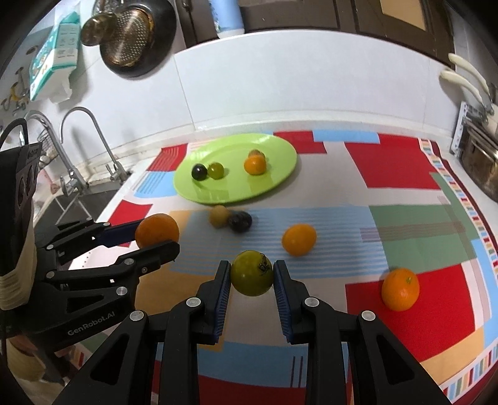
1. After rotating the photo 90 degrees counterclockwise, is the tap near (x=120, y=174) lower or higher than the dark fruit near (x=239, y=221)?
lower
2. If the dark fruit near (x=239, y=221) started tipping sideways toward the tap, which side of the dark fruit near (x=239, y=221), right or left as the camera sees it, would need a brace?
left
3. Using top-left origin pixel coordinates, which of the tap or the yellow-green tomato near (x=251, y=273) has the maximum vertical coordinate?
the yellow-green tomato
